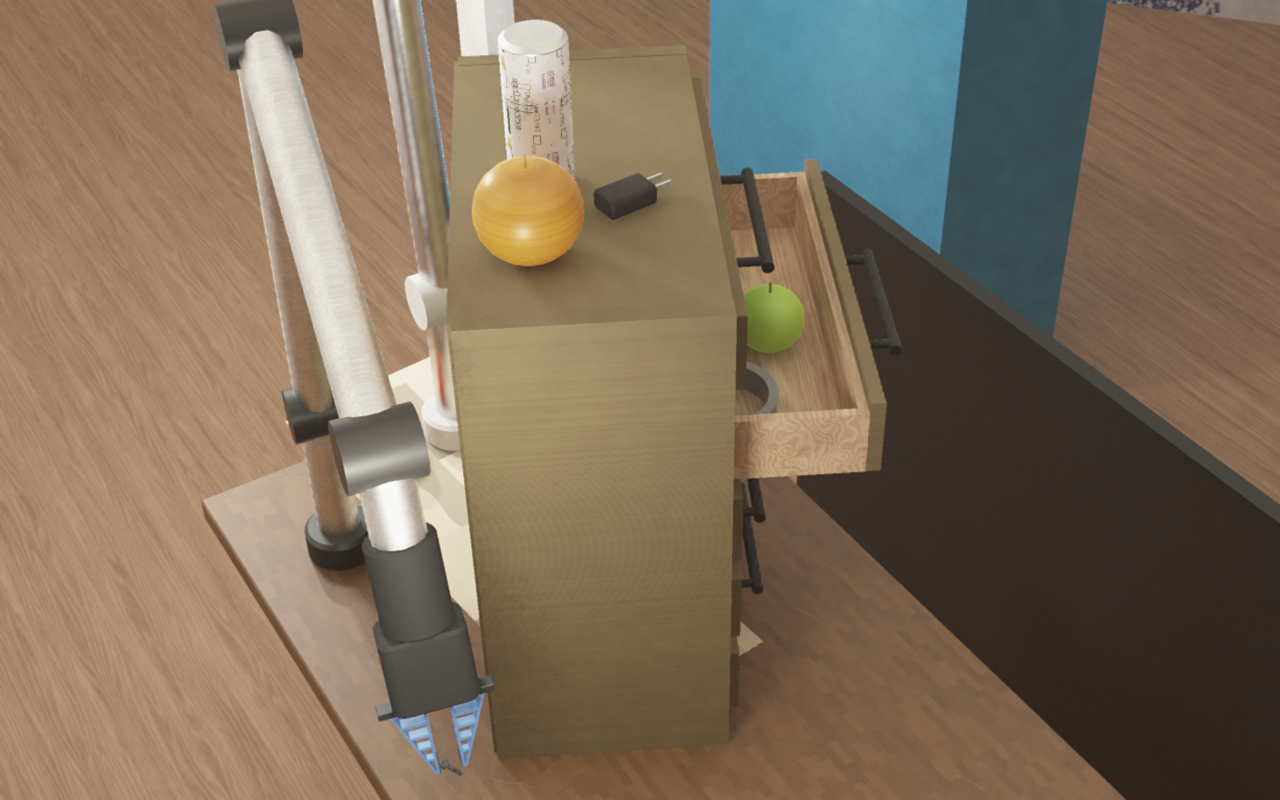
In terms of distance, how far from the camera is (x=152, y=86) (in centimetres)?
390.5

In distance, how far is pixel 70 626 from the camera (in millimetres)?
2606

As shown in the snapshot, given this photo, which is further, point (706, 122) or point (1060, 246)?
point (1060, 246)

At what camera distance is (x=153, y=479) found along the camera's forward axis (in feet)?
9.393

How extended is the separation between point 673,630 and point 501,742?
200mm

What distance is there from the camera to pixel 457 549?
175.6 cm

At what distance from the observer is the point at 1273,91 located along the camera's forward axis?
12.426 ft

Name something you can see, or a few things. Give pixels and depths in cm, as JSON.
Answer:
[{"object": "plug", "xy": [628, 194], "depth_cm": 135.1}]

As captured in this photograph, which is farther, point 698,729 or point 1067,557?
point 1067,557

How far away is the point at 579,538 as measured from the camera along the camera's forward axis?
4.537 ft

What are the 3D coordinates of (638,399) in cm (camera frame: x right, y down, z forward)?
(-0.1, 0.0, 129.7)

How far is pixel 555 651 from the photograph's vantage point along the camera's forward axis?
4.801 feet

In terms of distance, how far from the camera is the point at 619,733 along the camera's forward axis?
1535 millimetres

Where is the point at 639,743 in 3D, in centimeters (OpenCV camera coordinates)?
(0.0, 30.6, 154.6)

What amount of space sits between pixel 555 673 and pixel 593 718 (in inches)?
2.69

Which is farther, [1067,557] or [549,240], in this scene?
[1067,557]

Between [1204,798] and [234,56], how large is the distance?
1.243 m

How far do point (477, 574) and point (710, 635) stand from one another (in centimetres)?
20.7
